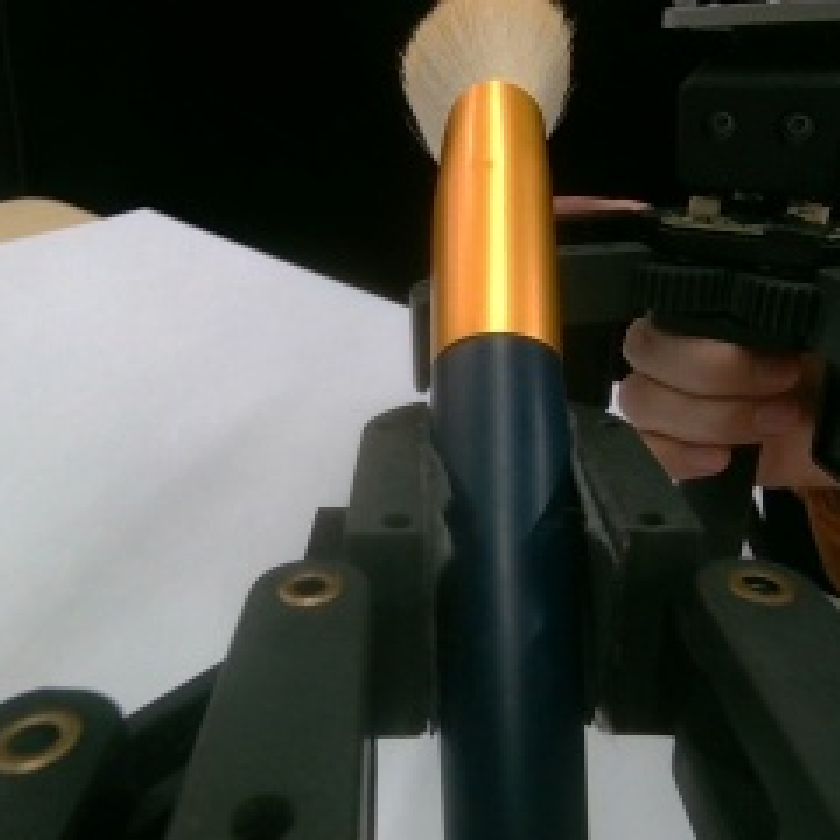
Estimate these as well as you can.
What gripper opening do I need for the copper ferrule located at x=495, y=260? 15 mm
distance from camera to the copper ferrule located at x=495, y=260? 90 mm
